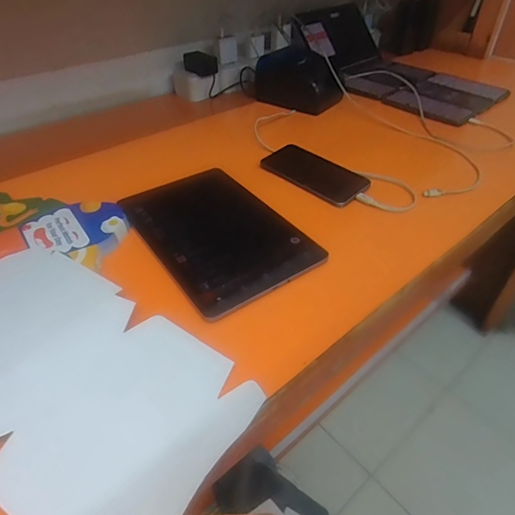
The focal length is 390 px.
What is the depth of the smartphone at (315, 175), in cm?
58.2
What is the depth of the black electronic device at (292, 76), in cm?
79.8
